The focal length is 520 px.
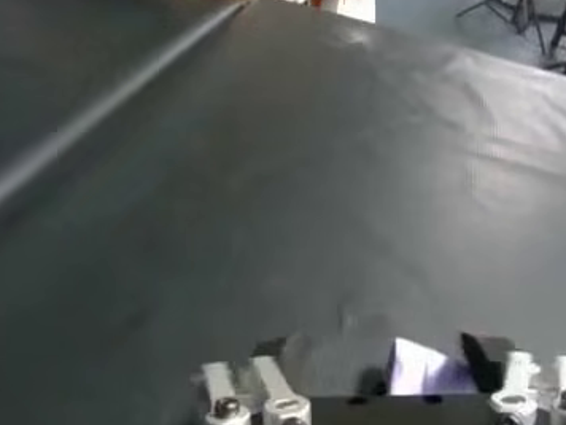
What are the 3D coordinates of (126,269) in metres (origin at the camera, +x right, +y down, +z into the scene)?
(-0.072, 0.027, 0.257)

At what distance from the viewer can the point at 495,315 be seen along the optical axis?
0.251 meters

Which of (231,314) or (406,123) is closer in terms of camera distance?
(231,314)

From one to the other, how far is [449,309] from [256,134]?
0.177 m

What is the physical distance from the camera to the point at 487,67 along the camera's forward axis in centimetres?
48.4

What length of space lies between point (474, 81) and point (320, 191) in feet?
0.763

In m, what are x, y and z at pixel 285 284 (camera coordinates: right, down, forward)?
(0.002, 0.035, 0.257)

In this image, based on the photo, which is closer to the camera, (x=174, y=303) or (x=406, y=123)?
(x=174, y=303)

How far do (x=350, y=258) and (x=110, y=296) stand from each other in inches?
4.57

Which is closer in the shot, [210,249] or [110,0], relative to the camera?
[210,249]

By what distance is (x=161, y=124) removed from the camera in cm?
35.6

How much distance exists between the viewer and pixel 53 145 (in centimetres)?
32.7

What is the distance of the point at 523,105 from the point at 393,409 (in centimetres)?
36.1

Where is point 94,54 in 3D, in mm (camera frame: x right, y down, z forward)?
(-139, -118, 418)

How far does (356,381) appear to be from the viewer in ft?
0.742

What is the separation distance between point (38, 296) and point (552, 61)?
304.2cm

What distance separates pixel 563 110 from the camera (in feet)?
1.422

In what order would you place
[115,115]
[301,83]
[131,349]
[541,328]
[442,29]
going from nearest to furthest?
1. [131,349]
2. [541,328]
3. [115,115]
4. [301,83]
5. [442,29]

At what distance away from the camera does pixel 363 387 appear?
0.750ft

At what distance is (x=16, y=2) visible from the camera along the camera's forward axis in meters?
0.473

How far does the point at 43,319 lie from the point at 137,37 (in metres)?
0.289

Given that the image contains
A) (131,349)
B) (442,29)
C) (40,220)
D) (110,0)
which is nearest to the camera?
(131,349)

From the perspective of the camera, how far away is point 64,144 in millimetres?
328
